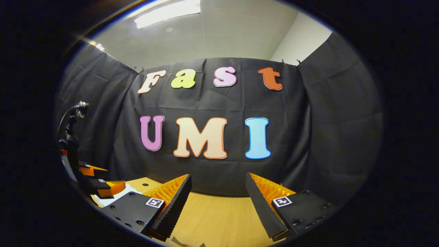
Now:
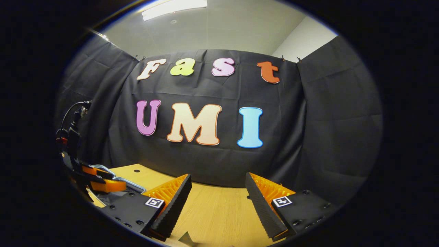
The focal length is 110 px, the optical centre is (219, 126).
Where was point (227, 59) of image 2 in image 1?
[228, 68]
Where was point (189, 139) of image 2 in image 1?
[196, 154]
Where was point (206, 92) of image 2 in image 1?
[210, 105]
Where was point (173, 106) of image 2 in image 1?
[177, 121]
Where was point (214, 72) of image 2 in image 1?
[216, 83]
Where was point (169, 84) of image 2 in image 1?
[171, 97]
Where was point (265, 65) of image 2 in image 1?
[266, 71]
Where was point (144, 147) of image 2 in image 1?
[151, 162]
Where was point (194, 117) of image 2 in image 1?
[200, 131]
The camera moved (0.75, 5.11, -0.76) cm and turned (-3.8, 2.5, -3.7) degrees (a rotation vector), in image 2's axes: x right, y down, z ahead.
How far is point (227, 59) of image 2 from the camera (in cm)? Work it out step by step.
Same point in image 1: (228, 68)
Lens distortion: too large to triangulate
Depth ≈ 82.3 cm
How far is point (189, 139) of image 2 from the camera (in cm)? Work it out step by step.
Same point in image 1: (196, 154)
Lens distortion: too large to triangulate
Depth ≈ 69.9 cm
